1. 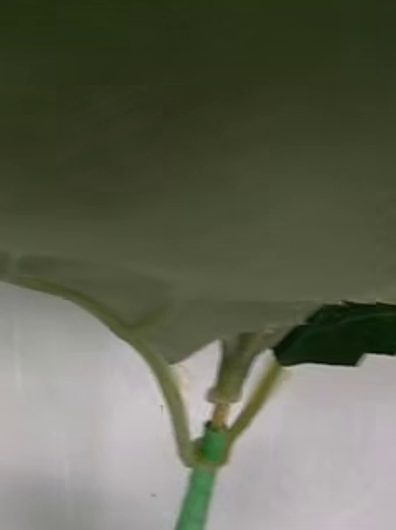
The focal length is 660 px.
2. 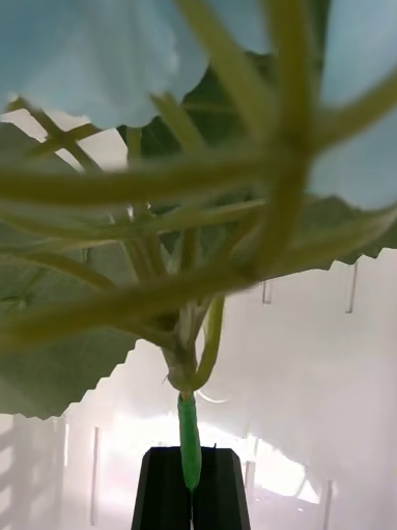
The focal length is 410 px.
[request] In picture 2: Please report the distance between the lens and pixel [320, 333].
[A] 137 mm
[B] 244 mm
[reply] B
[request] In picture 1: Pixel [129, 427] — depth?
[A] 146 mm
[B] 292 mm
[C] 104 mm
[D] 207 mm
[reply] A
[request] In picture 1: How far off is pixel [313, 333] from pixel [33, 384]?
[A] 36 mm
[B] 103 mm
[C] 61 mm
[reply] C
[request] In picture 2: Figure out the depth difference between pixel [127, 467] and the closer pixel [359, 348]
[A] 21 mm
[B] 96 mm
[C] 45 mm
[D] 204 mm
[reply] C
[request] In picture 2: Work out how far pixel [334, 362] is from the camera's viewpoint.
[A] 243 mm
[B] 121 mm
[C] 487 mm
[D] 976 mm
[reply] A
